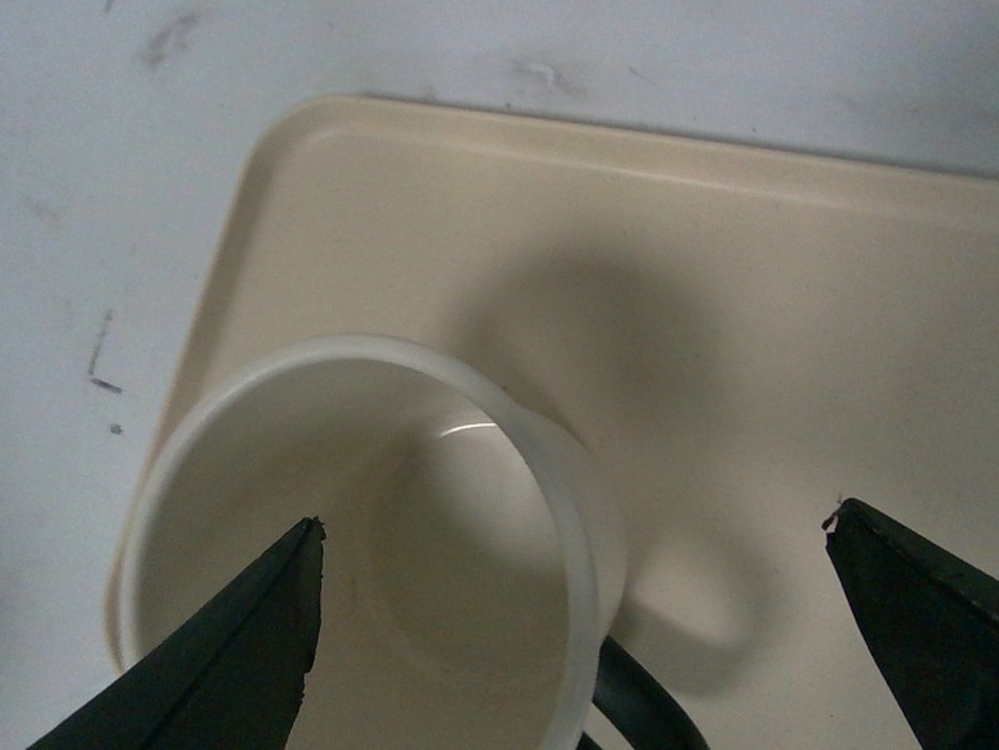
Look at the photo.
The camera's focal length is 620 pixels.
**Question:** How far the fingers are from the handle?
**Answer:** 7.9 cm

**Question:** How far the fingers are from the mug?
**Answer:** 9.2 cm

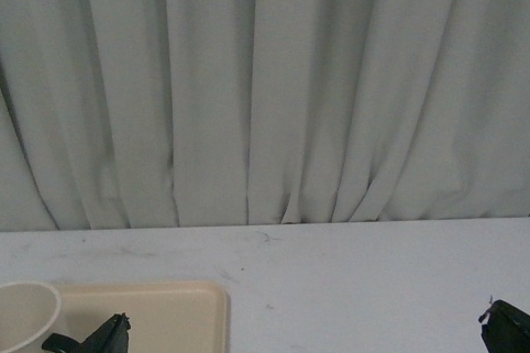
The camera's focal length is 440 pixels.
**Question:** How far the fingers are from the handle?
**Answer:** 29.6 cm

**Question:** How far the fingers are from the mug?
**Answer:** 38.6 cm

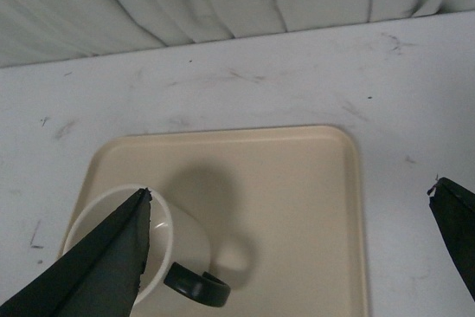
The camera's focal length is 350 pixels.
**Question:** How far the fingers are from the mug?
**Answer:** 18.2 cm

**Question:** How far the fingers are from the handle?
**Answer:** 17.8 cm

